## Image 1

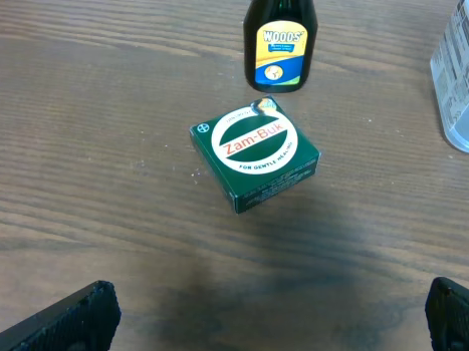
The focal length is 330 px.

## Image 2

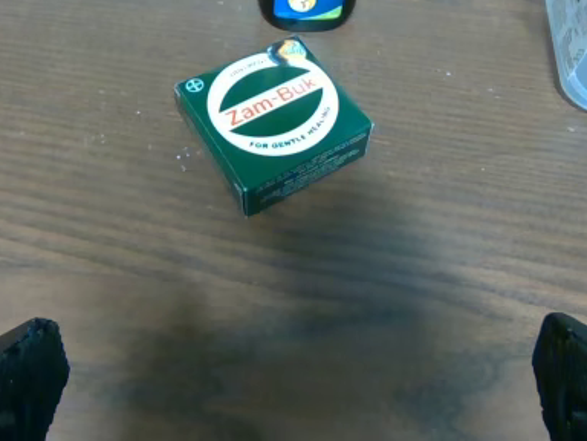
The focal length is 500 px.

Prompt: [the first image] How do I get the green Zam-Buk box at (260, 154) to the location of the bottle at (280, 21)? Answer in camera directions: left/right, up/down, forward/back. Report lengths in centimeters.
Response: Right by 1.3 cm, up by 9.1 cm and forward by 1.0 cm

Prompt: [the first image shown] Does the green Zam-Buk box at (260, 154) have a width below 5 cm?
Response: No

